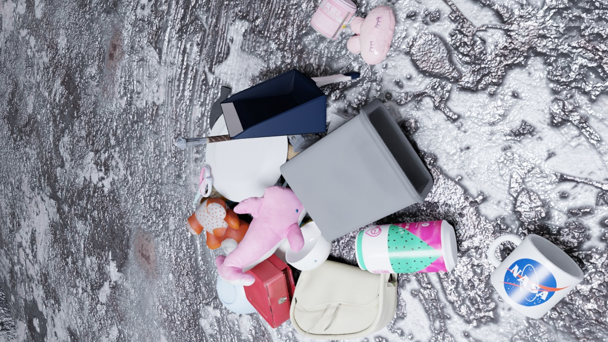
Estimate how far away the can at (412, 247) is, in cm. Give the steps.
Edges: (355, 250), (456, 245)
Actual size ≈ 18.2 cm
Apparent size = √((456 - 355)² + (250 - 245)²) = 101 px
Focal length ≈ 440 px
Depth = focal length · actual size / apparent size = 440 · 18.2 / 101 = 79.3 cm
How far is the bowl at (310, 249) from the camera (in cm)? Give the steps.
Edges: (317, 226), (288, 263)
Actual size ≈ 9.7 cm
Apparent size = √((317 - 288)² + (263 - 226)²) = 47 px
Depth = focal length · actual size / apparent size = 440 · 9.7 / 47 = 90.8 cm
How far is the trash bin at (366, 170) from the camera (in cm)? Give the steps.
Edges: (308, 213), (410, 143)
Actual size ≈ 23.4 cm
Apparent size = √((410 - 308)² + (213 - 143)²) = 124 px
Depth = focal length · actual size / apparent size = 440 · 23.4 / 124 = 83.0 cm
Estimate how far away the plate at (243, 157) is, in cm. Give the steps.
Edges: (205, 149), (281, 174)
Actual size ≈ 18.8 cm
Apparent size = √((281 - 205)² + (174 - 149)²) = 80 px
Depth = focal length · actual size / apparent size = 440 · 18.8 / 80 = 103.4 cm
